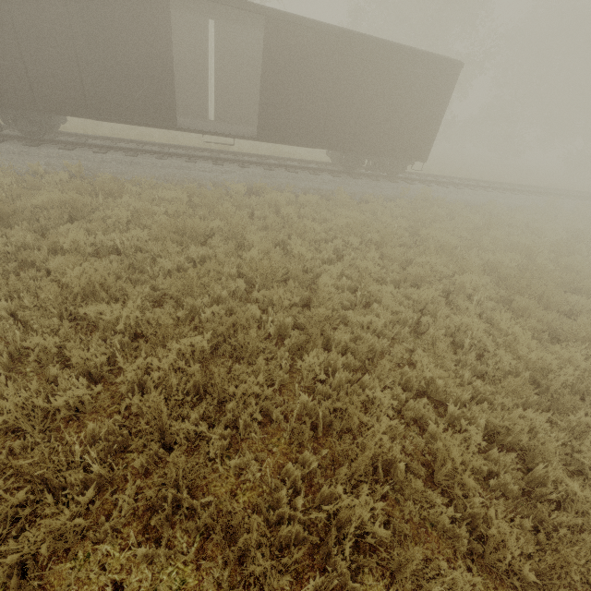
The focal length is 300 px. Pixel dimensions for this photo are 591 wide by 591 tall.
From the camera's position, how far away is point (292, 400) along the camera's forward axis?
13.7ft

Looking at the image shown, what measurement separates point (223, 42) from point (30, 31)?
21.0 ft

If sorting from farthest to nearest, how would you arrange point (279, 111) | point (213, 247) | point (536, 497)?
point (279, 111) → point (213, 247) → point (536, 497)

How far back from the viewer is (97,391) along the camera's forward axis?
11.3 ft

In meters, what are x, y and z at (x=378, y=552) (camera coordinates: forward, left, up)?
(2.63, -0.74, -2.29)

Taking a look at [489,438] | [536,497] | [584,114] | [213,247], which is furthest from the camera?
[584,114]

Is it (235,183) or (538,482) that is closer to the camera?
(538,482)

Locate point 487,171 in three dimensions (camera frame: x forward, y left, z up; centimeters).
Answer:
(2698, -1750, 1134)

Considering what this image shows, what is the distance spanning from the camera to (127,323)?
4.36 m

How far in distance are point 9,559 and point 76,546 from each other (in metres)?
0.68

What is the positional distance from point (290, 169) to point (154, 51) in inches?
235

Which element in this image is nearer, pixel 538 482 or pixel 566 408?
pixel 538 482

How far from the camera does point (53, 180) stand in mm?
8492

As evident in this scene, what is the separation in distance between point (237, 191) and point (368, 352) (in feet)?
25.1

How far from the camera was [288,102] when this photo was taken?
420 inches

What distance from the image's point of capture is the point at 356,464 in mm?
3135

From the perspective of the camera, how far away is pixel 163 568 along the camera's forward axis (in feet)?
8.43

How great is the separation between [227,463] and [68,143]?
12453 millimetres

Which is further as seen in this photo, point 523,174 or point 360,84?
point 523,174

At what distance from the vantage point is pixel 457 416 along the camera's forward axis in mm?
4184

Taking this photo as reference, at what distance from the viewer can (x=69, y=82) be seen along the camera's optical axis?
8.80 m

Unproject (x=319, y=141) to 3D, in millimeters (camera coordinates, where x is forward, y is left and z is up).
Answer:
(11781, -976, 6130)
